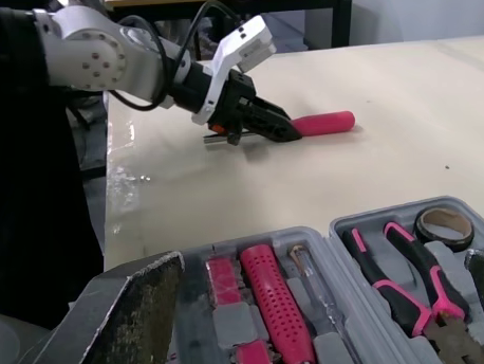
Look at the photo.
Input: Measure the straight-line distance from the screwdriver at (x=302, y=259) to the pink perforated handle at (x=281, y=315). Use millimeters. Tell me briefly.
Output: Estimated: 54 millimeters.
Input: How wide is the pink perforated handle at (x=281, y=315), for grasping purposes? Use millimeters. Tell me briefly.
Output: 21 millimeters wide.
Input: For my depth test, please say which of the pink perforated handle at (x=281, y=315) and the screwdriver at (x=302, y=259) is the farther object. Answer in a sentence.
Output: I'd go with the screwdriver.
